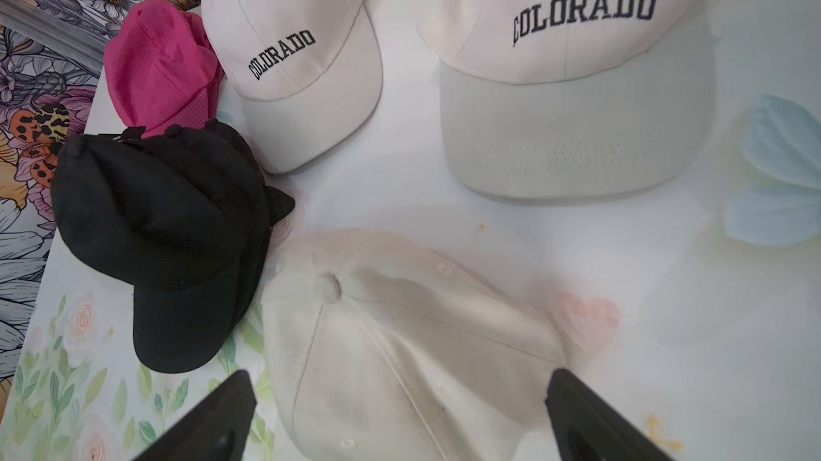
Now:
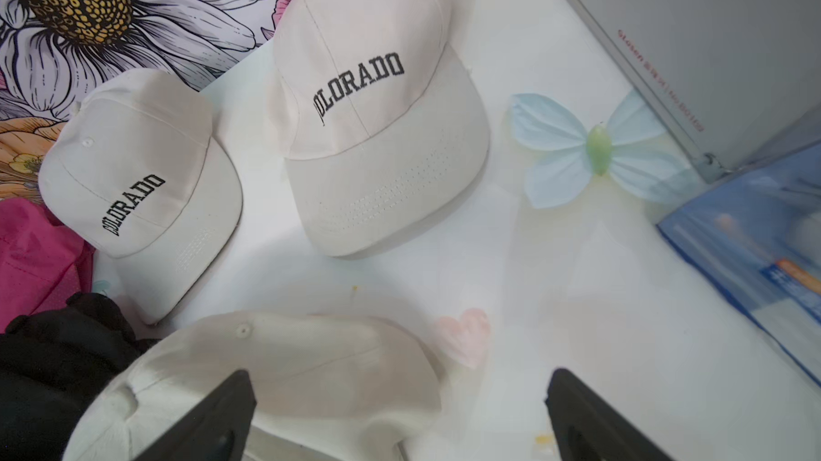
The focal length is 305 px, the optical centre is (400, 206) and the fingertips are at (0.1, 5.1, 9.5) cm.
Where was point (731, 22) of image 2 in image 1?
out of view
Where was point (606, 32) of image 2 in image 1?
out of view
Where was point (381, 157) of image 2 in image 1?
[569, 109]
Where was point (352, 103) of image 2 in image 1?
[568, 34]
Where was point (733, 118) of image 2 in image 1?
out of view
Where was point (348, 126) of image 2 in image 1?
[546, 58]
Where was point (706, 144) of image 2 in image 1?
out of view
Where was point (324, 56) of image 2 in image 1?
out of view
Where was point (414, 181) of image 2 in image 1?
[600, 151]
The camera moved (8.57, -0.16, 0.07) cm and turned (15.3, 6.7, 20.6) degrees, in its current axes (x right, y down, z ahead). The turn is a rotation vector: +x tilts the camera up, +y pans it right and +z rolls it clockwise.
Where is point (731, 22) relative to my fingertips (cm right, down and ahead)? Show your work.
Same point in image 1: out of view, so can't triangulate
Depth by eye ≈ 11.5 cm
Right of the camera ≈ 12.5 cm
Down from the camera ≈ -6.5 cm
Offset = (right, down, depth) − fingertips = (12.5, -6.5, 11.5) − (0.1, 5.1, 9.5) = (12.4, -11.6, 2.0) cm
Would closing now pinch that exact spot? no
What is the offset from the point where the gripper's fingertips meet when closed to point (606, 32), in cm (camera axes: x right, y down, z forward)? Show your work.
Same point in image 1: out of view, so can't triangulate
Depth by eye ≈ 19.3 cm
Right of the camera ≈ 13.1 cm
Down from the camera ≈ -10.3 cm
Offset = (right, down, depth) − fingertips = (13.1, -10.3, 19.3) − (0.1, 5.1, 9.5) = (13.0, -15.4, 9.8) cm
Would closing now pinch that exact spot? no
